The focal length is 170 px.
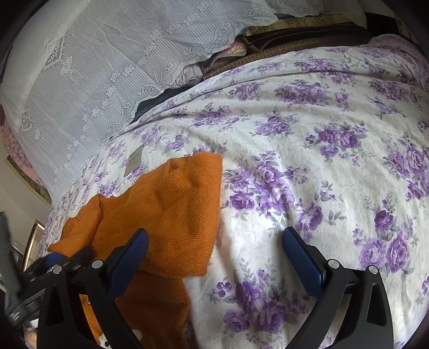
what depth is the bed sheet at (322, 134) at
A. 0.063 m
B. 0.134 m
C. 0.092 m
B
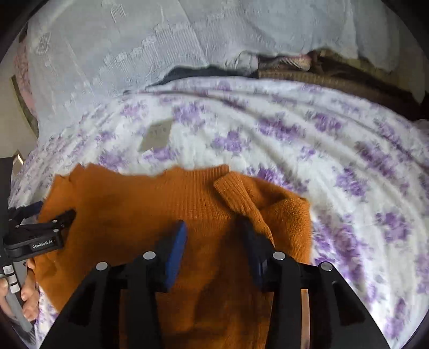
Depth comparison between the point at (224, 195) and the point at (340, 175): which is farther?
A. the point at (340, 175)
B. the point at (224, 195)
A
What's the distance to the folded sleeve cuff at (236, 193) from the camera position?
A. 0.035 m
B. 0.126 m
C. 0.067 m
B
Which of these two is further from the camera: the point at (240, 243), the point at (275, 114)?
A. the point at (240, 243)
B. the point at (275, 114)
B
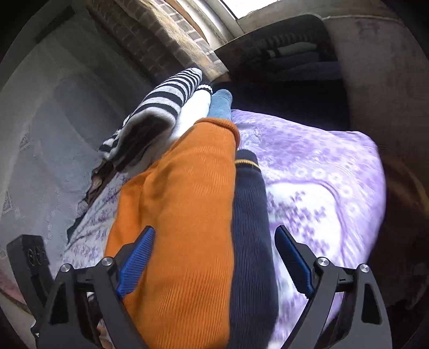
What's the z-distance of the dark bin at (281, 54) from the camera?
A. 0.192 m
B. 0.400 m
B
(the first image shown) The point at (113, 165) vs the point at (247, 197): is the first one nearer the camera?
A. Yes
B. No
B
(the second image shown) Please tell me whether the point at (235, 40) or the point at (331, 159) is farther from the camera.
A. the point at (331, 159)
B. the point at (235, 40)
B
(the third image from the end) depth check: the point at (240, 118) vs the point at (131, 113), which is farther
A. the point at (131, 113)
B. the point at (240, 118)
A
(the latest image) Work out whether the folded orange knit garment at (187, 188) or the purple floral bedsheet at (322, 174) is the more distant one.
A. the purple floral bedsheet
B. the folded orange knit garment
A
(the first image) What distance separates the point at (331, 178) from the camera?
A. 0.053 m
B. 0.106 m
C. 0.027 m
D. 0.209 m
B
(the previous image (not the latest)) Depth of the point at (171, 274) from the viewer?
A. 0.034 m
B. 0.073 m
B
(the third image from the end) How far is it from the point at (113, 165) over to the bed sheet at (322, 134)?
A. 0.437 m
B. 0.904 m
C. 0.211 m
A
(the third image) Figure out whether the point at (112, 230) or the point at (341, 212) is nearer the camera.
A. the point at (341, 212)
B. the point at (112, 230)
A
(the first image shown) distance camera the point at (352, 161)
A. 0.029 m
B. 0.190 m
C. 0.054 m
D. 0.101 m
D
